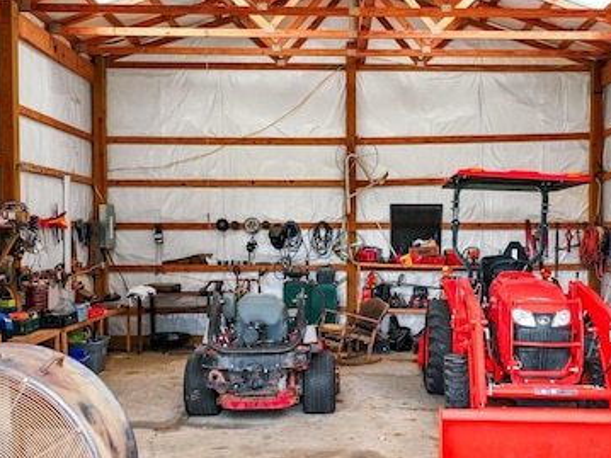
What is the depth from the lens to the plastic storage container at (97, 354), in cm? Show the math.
Opposite edges: (103, 335), (98, 375)
Real size across the line of sight: about 40.7 cm
Size in pixels = sqrt((103 - 98)^2 + (375 - 335)^2) = 40 px
Focal length: about 700 px
Distance from the camera = focal length * real size / size in pixels = 700 * 40.7 / 40 = 712.3 cm
